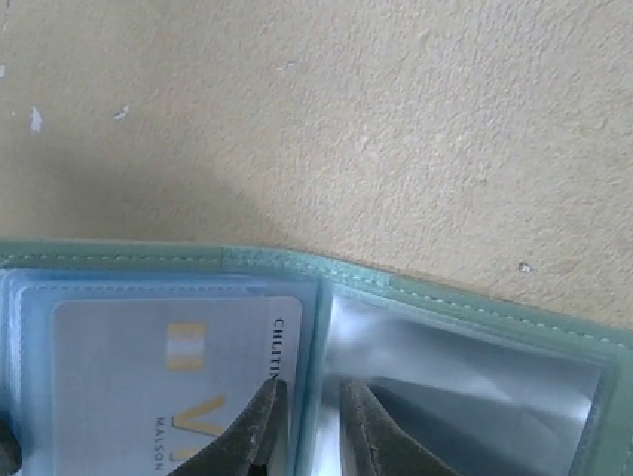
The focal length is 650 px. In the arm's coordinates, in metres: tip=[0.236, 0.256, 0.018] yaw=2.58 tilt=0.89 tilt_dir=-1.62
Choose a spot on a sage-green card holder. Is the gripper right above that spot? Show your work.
Sage-green card holder: at (523, 388)
Spot straight below the gripper: (331, 384)
Gap right in the picture ≈ 0.046 m
Gap up in the picture ≈ 0.005 m
Picture right, in the arm's axes = (cos(yaw), sin(yaw)) = (cos(2.58), sin(2.58)) = (-0.846, 0.533)
Picture up, in the arm's axes = (-sin(yaw), cos(yaw)) = (-0.533, -0.846)
Move = gap right × picture right + gap up × picture up = 0.046 × (-0.846, 0.533) + 0.005 × (-0.533, -0.846) = (-0.042, 0.020) m
Goal = tip + move = (0.236, 0.256) + (-0.042, 0.020) = (0.194, 0.276) m
Length of the move = √((-0.042)² + 0.020²) = 0.047 m
Lined up (within 0.02 m)? 0.047 ≥ 0.02, so no
